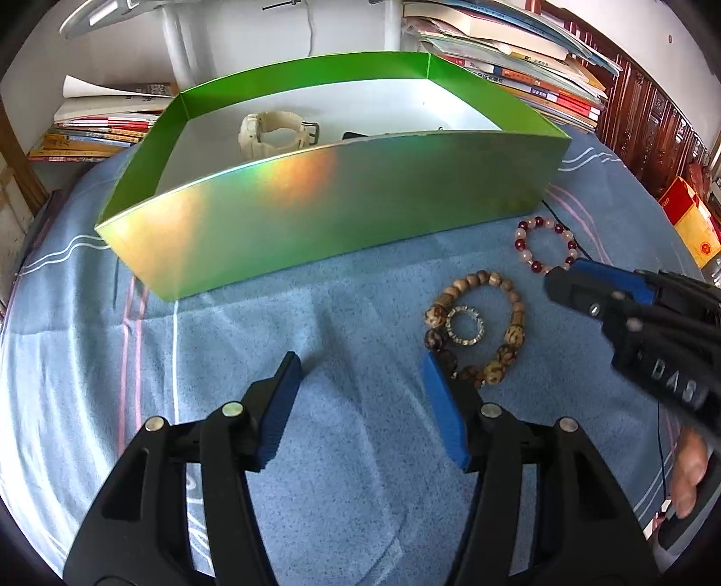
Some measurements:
The camera sees the point at (278, 210) at a depth of 0.118m.
The range from the camera to the point at (177, 401) is 0.114m.
Looking at the point at (186, 85) and the point at (359, 140), the camera sits closer to the point at (359, 140).
Along the camera's viewing axis, the point at (439, 144) is 0.111m out.
The point at (481, 130) lies at roughly 0.110m from the camera.
